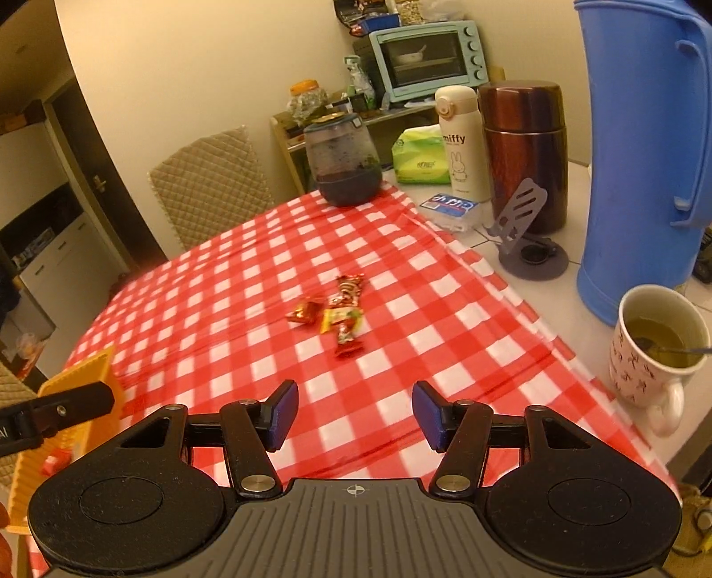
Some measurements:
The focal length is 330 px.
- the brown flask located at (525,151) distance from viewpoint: 0.330 m.
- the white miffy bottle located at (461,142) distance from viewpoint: 0.425 m.
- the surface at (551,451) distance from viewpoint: 0.061 m.
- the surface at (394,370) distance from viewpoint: 0.302 m.
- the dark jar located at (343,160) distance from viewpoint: 0.536 m.
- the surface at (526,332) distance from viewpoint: 0.284 m.
